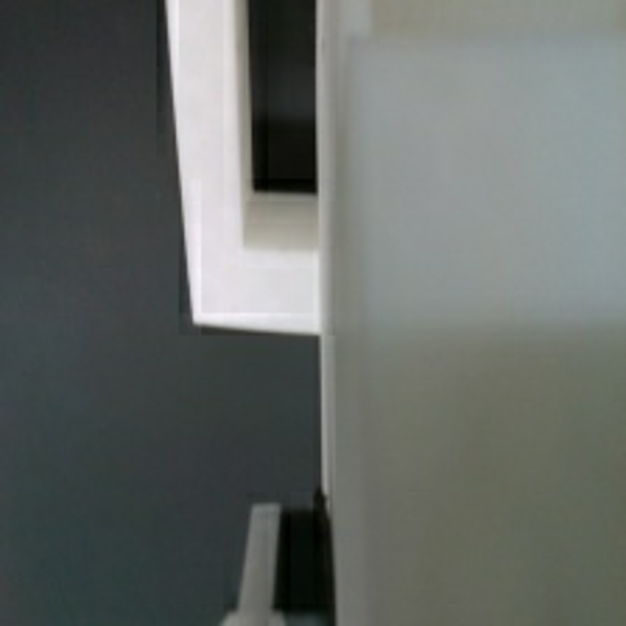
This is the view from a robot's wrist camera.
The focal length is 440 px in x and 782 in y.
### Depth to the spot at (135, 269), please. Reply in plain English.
The estimated depth of the spot at (135, 269) from the camera is 19.7 cm.

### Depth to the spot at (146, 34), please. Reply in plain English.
The estimated depth of the spot at (146, 34) from the camera is 16.9 cm.

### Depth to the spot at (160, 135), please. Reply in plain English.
The estimated depth of the spot at (160, 135) from the camera is 18.0 cm.

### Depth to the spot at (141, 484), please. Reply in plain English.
The estimated depth of the spot at (141, 484) from the camera is 23.3 cm.

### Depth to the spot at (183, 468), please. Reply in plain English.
The estimated depth of the spot at (183, 468) from the camera is 23.0 cm.

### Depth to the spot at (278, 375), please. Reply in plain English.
The estimated depth of the spot at (278, 375) from the camera is 21.3 cm.

